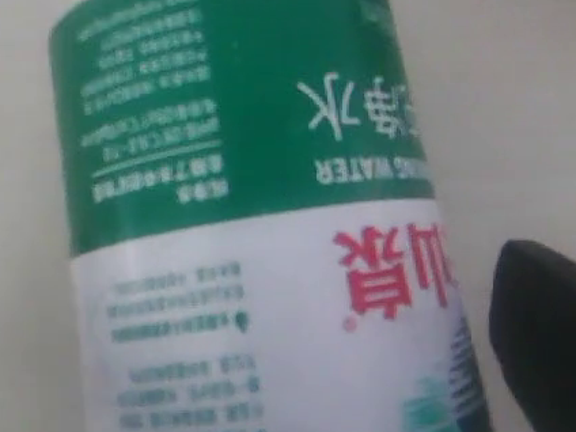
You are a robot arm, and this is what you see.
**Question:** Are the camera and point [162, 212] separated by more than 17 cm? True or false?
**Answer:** False.

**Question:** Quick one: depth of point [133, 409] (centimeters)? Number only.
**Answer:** 9.4

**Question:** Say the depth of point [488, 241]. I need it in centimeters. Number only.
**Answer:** 16.6

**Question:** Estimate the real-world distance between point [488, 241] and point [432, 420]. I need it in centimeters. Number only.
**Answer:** 8.1

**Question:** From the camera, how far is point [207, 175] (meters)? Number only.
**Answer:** 0.092

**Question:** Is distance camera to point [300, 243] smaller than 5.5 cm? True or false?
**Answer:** False.

